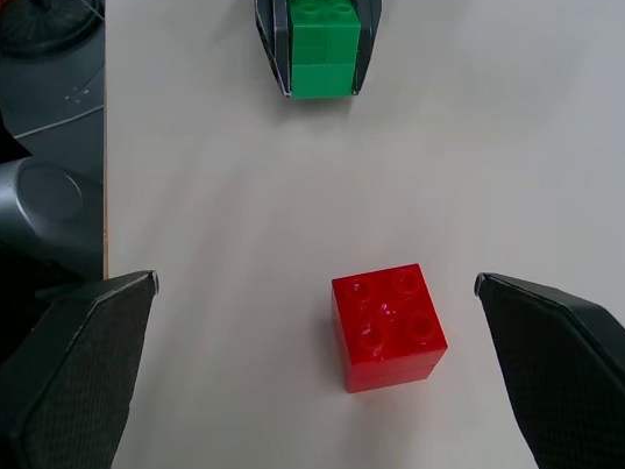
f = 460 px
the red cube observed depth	5.8 in.
